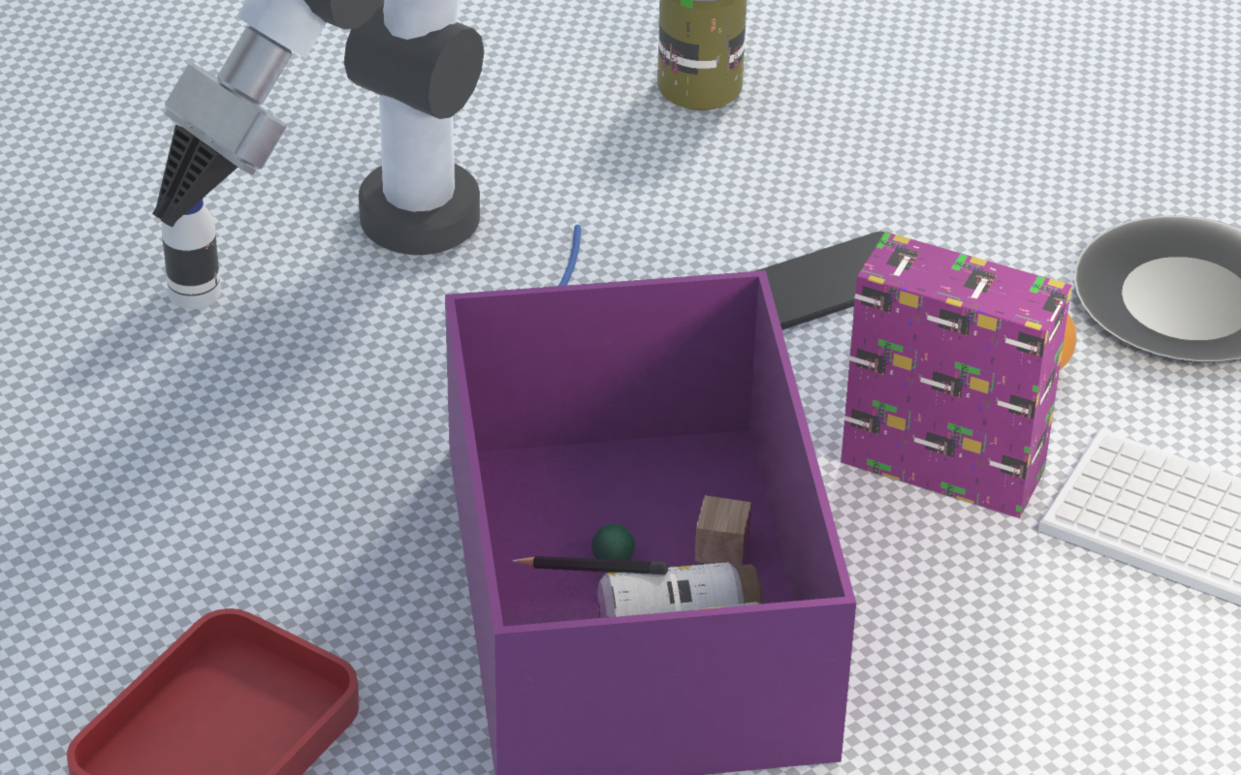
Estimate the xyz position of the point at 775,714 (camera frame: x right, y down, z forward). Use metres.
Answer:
(0.114, 0.241, 2.248)

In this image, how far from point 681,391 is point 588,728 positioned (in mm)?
394

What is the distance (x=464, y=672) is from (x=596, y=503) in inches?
8.44

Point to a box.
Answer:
(953, 373)

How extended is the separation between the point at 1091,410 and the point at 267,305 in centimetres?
72.4

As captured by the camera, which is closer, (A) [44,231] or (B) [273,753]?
(B) [273,753]

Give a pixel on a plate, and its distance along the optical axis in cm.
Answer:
(1166,286), 271.9 cm

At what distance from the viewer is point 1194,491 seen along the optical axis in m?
2.499

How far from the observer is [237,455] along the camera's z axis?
8.328 ft

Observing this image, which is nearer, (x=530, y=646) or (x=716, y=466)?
(x=530, y=646)

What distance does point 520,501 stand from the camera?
8.195 feet

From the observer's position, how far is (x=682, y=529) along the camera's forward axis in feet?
8.123

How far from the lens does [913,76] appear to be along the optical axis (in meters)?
2.963

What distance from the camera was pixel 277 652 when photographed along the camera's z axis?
2360mm

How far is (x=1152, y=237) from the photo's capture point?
2759mm

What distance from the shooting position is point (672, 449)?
2548mm

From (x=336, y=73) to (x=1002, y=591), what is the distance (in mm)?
907

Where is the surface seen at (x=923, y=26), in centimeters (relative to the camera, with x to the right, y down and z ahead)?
(30.1, -35.9, 302.7)

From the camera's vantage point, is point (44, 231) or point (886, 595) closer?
point (886, 595)
